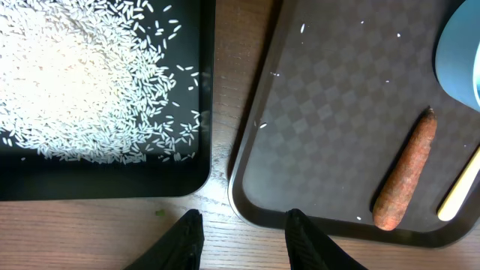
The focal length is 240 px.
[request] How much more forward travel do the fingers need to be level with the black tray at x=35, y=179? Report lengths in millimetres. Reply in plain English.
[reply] Around 84mm forward.
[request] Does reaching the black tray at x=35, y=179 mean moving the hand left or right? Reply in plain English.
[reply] The black tray at x=35, y=179? left.
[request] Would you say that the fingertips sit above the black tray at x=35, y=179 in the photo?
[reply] No.
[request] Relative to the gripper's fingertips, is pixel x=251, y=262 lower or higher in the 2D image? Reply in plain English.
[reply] Pixel x=251, y=262 is lower in the 2D image.
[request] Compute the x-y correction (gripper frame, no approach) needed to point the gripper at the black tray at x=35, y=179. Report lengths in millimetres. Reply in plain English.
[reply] It's 162mm left and 43mm down in the gripper's frame.
